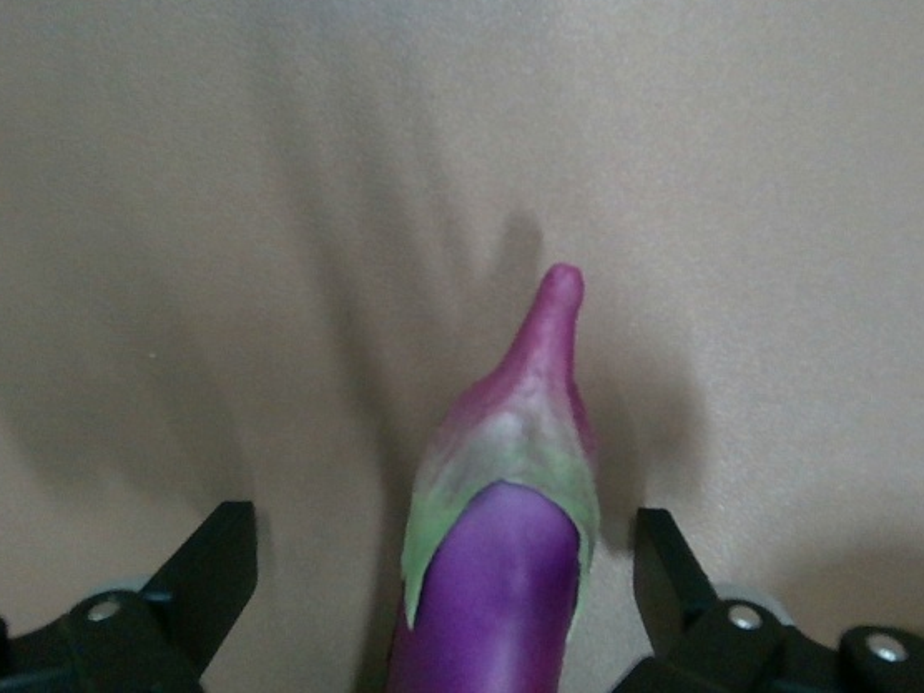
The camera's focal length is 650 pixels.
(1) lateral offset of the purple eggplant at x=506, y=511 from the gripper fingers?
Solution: 1.4cm to the right
